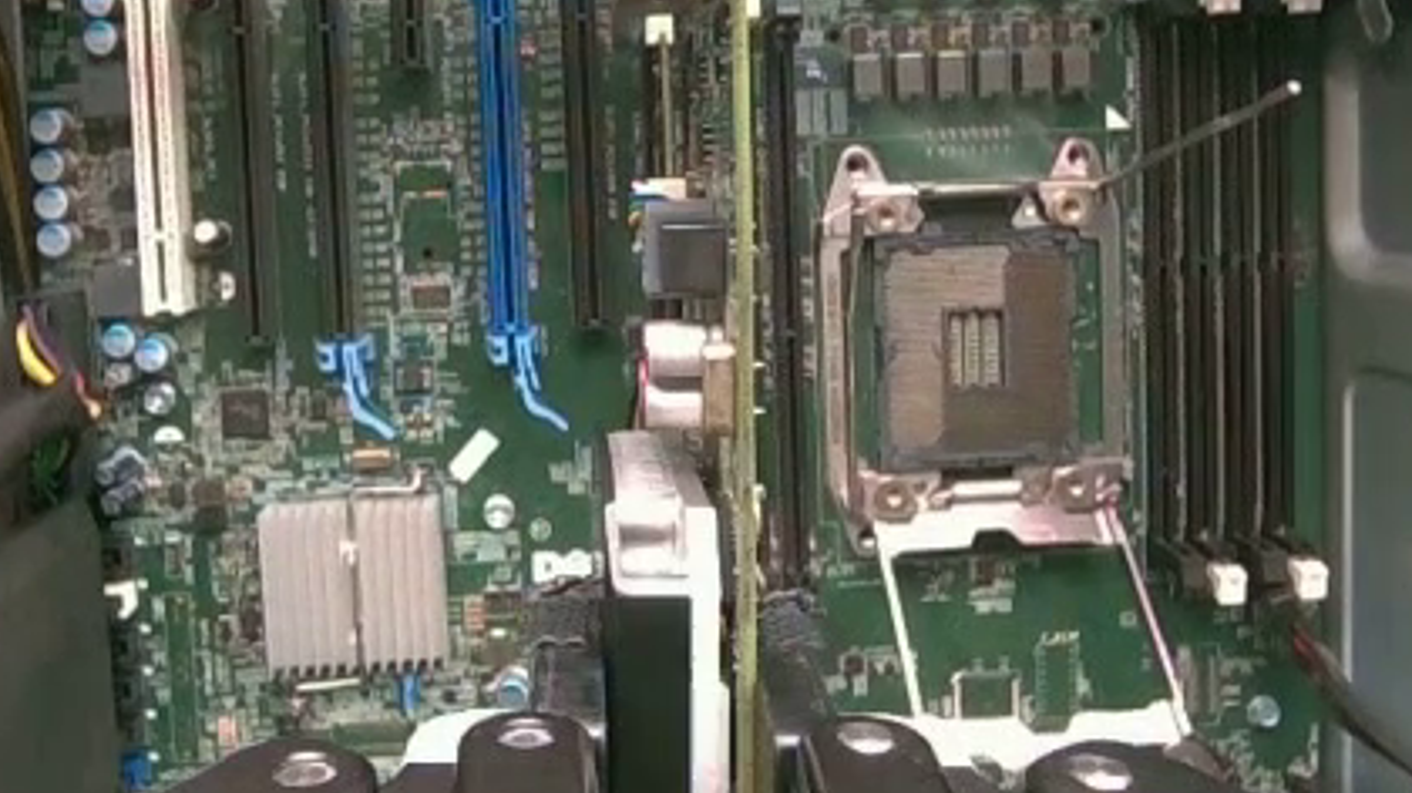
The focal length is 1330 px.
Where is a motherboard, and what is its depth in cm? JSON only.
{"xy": [388, 199], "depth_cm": 32.7}
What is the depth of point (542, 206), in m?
0.327
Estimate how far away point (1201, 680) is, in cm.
34.2
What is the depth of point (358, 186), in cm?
32.7
